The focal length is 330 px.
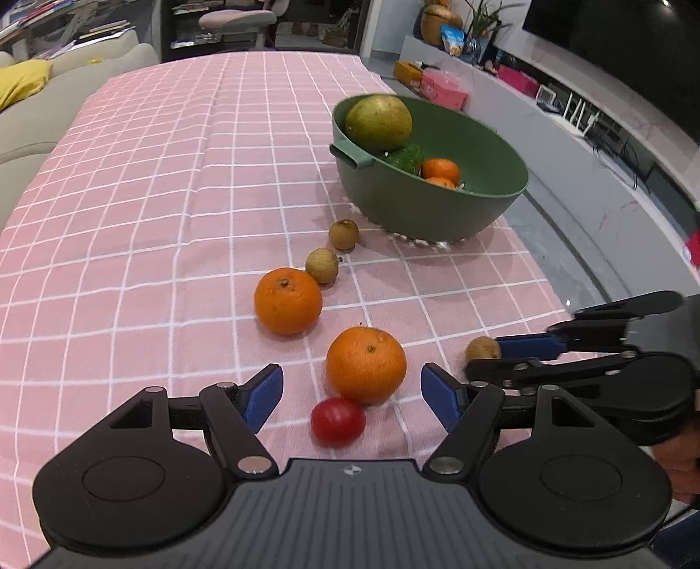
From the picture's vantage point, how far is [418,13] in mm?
1853

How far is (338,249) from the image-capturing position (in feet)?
0.886

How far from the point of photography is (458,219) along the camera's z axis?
243 mm

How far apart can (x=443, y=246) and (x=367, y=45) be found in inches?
114.54

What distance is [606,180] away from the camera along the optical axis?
1026mm

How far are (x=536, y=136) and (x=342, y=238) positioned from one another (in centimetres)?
161.1

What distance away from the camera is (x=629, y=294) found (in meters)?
1.000

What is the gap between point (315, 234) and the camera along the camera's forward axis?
0.276m

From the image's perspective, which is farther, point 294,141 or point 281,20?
point 281,20

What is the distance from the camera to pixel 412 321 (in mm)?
240

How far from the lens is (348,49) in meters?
2.507

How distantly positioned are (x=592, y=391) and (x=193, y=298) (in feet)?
0.818

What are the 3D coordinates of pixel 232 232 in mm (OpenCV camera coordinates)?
(-102, -50, 262)

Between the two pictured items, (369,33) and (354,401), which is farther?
(369,33)

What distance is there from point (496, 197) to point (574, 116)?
1.678 meters

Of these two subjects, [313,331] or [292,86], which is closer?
[313,331]

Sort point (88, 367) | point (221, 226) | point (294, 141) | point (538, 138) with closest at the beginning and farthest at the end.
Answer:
point (88, 367)
point (221, 226)
point (294, 141)
point (538, 138)

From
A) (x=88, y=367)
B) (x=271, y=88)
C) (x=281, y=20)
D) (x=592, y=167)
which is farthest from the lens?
(x=281, y=20)

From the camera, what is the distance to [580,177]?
3.799ft

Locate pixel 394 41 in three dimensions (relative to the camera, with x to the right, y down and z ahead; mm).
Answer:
(377, -2235, 2278)

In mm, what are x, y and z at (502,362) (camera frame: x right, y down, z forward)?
(88, 42, 175)

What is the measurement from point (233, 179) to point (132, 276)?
0.478 feet

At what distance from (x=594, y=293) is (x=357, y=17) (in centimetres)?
309.3
